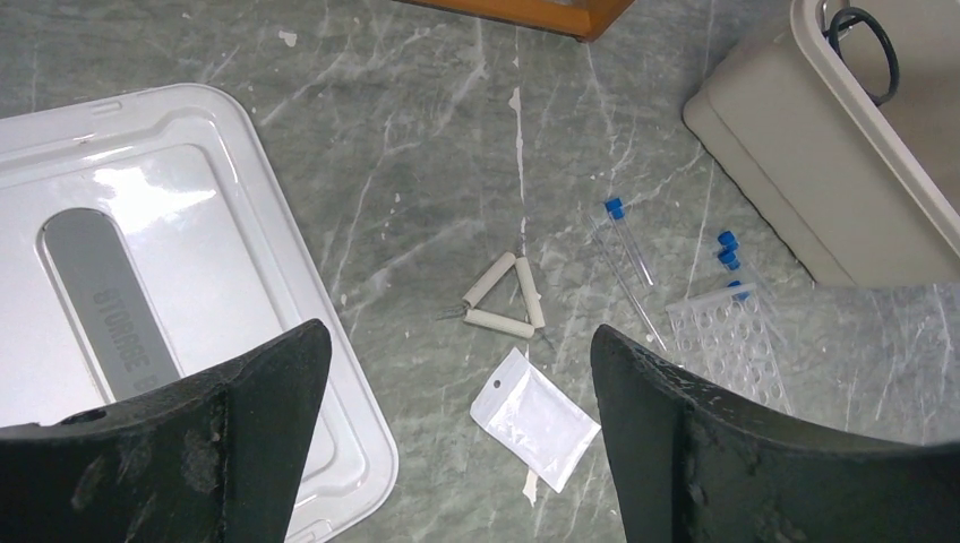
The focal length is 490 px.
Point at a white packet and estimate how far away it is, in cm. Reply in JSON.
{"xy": [521, 407], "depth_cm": 35.5}
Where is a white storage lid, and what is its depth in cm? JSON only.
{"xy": [148, 157], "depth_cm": 28.7}
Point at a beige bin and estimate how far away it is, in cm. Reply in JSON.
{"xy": [841, 164], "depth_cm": 38.6}
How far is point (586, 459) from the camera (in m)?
0.373
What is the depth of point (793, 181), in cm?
43.1
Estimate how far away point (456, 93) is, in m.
0.386
